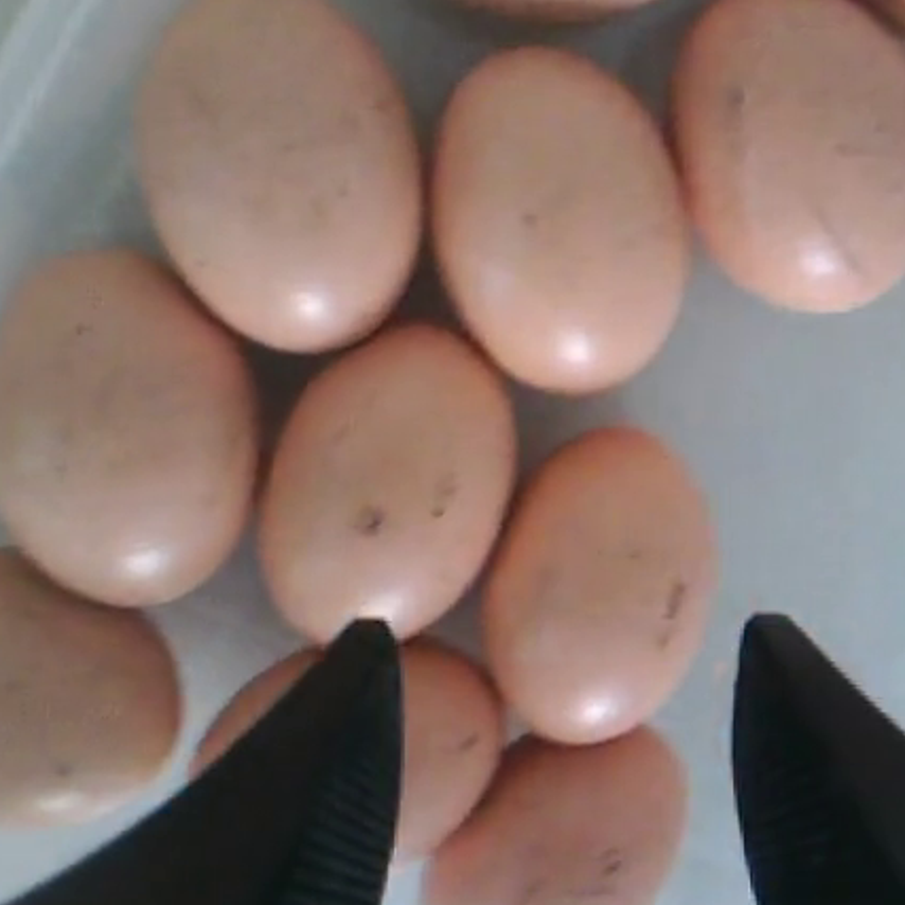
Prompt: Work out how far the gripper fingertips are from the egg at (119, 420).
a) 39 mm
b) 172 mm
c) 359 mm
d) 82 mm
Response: d) 82 mm

